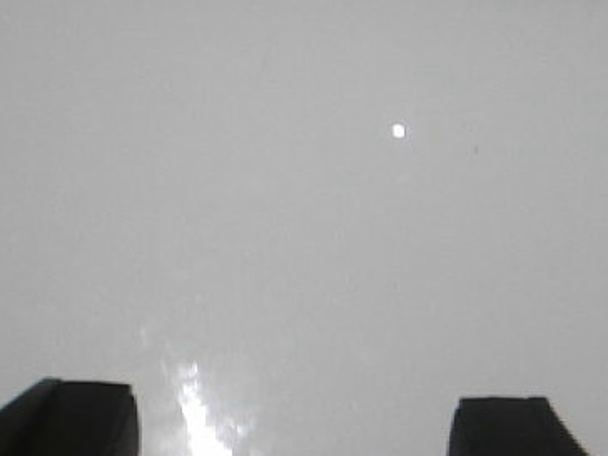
Query: Given 11 inches, is point (391, 119) nearer the camera than that? (Y/N)
Result: N
Query: Given 10 inches, is point (229, 243) nearer the camera than that? (Y/N)
Result: N
Query: Given 40 inches, is point (602, 323) nearer the camera than that? (Y/N)
Result: Y
Query: Given 41 inches, is point (107, 132) nearer the camera than that? (Y/N)
Result: Y
